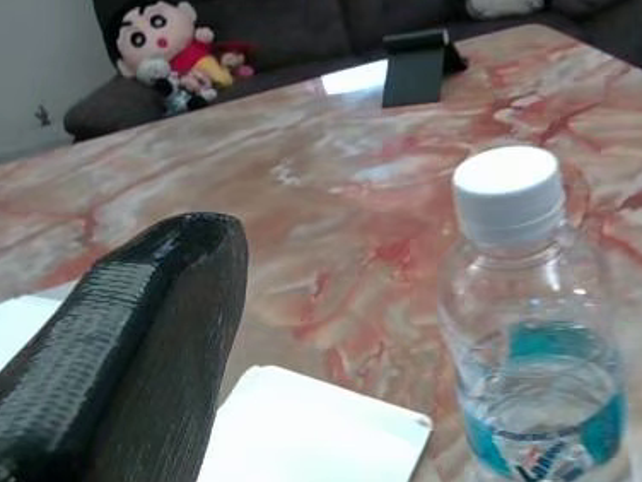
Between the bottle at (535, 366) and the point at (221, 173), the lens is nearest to the bottle at (535, 366).
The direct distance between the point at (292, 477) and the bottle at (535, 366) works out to 12 centimeters.
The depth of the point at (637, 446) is 25 centimeters.
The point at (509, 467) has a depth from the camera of 21 centimeters.
